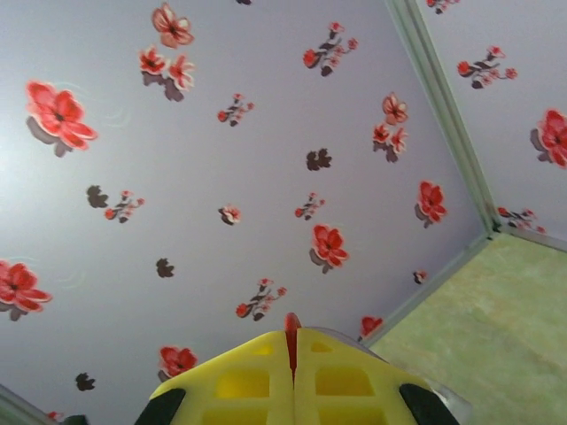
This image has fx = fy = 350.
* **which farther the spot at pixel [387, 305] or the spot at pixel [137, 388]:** spot at pixel [387, 305]
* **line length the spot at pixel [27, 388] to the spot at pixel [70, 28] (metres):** 0.632
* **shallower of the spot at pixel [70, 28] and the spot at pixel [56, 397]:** spot at pixel [70, 28]
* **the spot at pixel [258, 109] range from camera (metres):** 0.644
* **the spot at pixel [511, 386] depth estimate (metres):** 0.551
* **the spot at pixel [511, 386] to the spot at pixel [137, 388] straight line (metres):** 0.688
